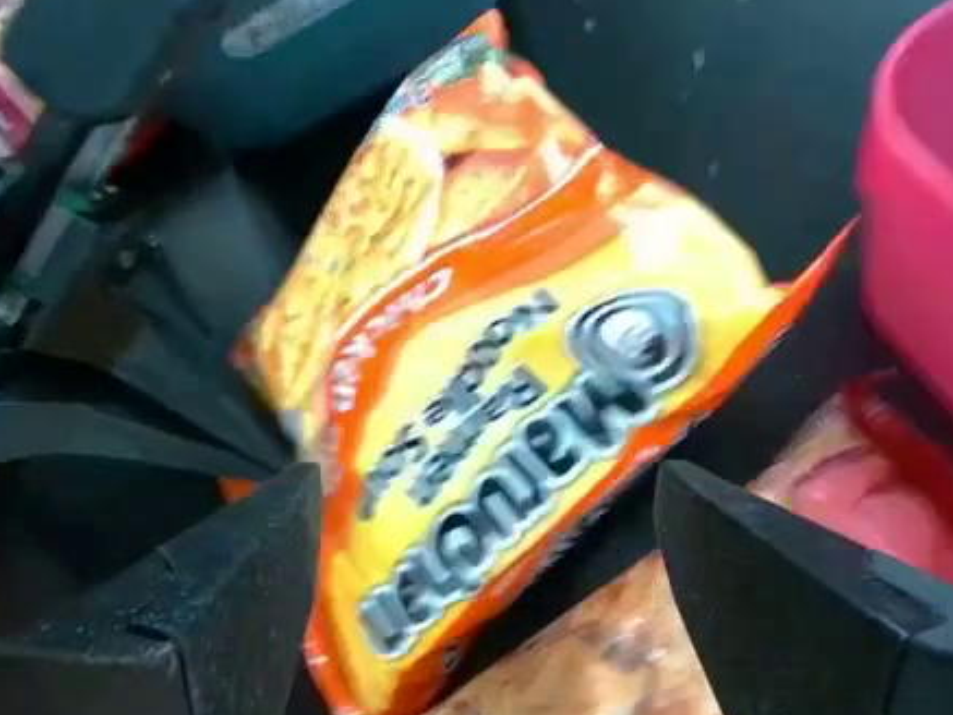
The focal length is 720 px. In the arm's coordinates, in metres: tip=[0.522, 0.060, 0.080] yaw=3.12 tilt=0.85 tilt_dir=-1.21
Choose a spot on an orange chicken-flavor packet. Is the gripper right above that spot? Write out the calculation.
Orange chicken-flavor packet: pixel (496, 417)
Spot straight below the gripper: (560, 543)
Gap right in the image ≈ -0.011 m
Gap up in the image ≈ 0.026 m
Image right, in the arm's axes = (cos(yaw), sin(yaw)) = (cos(3.12), sin(3.12)) = (-1.000, 0.022)
Image up, in the arm's axes = (-sin(yaw), cos(yaw)) = (-0.022, -1.000)
Move = gap right × image right + gap up × image up = -0.011 × (-1.000, 0.022) + 0.026 × (-0.022, -1.000) = (0.010, -0.026) m
Goal = tip + move = (0.522, 0.060) + (0.010, -0.026) = (0.532, 0.034) m
Distance to move = √(0.010² + (-0.026)²) = 0.028 m
Lined up (within 0.02 m)? 0.028 ≥ 0.02, so no
